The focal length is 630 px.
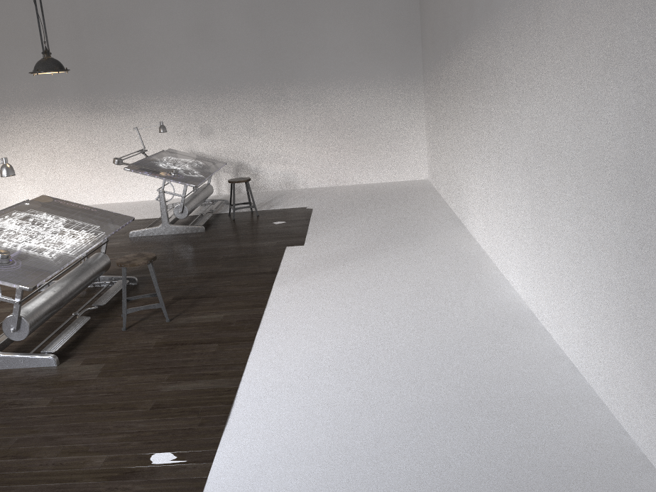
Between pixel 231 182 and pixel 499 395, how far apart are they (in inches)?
223

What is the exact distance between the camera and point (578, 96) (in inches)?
131

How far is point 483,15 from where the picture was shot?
17.6 ft

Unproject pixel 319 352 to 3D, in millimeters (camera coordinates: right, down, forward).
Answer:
(-56, 712, 4273)

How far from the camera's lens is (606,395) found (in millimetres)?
3356

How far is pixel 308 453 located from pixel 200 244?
4534 millimetres

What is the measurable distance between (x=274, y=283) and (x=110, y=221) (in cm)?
162

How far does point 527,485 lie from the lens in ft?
9.24

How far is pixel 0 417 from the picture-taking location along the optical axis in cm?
375

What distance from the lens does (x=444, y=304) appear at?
4933 mm

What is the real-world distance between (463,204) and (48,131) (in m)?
7.10

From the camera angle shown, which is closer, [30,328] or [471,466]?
[471,466]

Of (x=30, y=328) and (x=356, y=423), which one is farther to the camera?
(x=30, y=328)

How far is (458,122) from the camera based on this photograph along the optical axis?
7068 mm

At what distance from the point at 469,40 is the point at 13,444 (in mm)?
5071

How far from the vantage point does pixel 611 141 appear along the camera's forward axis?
298cm

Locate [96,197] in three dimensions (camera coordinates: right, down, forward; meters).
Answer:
(-3.94, -0.82, 10.59)

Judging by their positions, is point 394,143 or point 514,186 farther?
point 394,143

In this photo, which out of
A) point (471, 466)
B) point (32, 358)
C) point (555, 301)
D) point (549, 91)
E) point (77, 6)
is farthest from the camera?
point (77, 6)

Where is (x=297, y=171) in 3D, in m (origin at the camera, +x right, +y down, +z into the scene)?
(-0.51, -1.24, 10.38)

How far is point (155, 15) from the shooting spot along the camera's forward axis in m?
9.77

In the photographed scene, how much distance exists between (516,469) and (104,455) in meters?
2.03

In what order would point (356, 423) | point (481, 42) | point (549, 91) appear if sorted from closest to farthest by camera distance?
1. point (356, 423)
2. point (549, 91)
3. point (481, 42)
